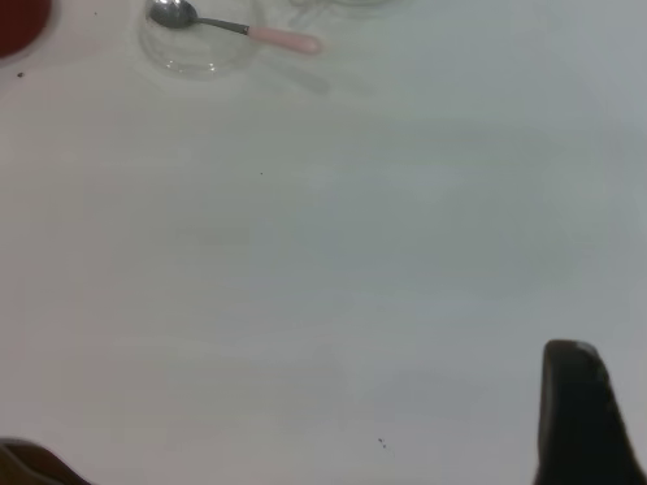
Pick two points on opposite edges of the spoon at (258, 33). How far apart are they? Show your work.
True span: about 12.7 cm
Edge pixels: (150, 6), (320, 49)
Span in pixels = sqrt((320 - 150)^2 + (49 - 6)^2) = 175 px
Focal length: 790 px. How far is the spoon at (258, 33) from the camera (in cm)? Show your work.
Depth = focal length * true span / span in pixels = 790 * 12.7 / 175 = 57.3 cm
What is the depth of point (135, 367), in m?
0.454
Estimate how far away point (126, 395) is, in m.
0.446
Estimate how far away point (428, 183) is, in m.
0.519
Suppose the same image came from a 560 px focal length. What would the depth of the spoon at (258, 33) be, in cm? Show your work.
Depth = focal length * true span / span in pixels = 560 * 12.7 / 175 = 40.6 cm
